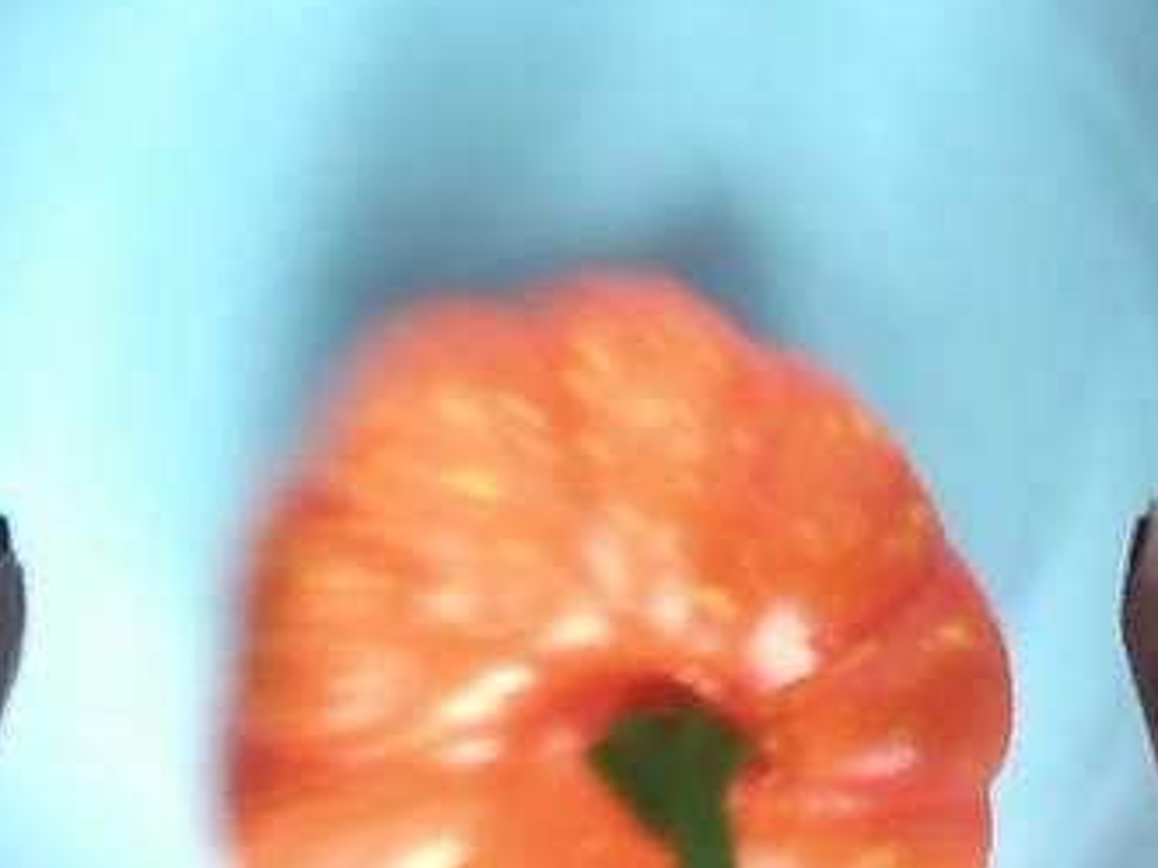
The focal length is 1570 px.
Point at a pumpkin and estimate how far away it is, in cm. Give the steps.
Position in the image: (606, 645)
Edge pixels: (239, 670), (1012, 697)
Apparent size = sqrt((1012 - 239)^2 + (697 - 670)^2) = 773 px
Actual size ≈ 7.0 cm
Distance = focal length * actual size / apparent size = 1570 * 7.0 / 773 = 14.2 cm
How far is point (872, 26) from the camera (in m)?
0.19
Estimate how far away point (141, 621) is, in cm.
19.1
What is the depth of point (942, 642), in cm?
14.1
